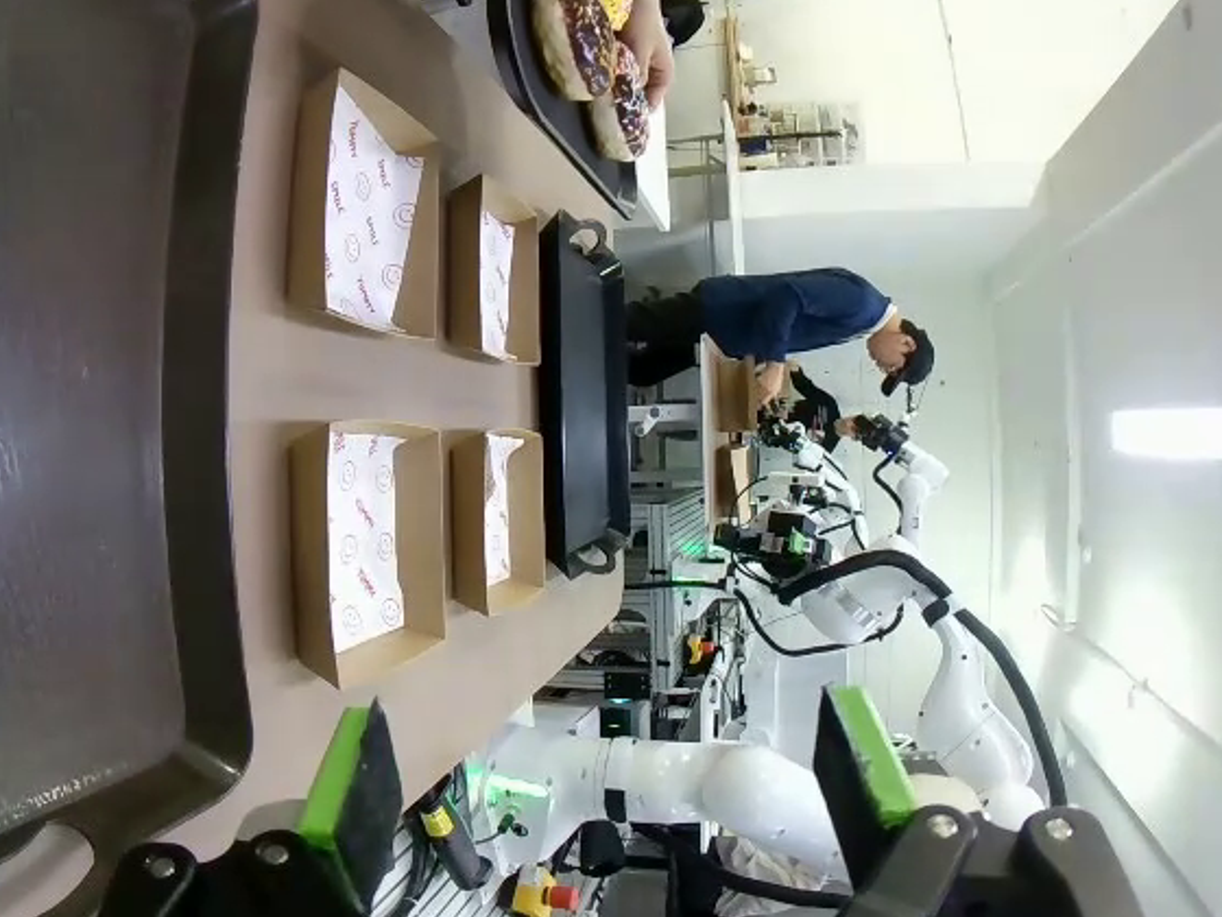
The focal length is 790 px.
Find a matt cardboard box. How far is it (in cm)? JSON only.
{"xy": [476, 278], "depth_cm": 58.8}
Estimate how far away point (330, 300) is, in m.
0.445
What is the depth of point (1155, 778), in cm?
252.9
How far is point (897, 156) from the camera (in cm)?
412.0
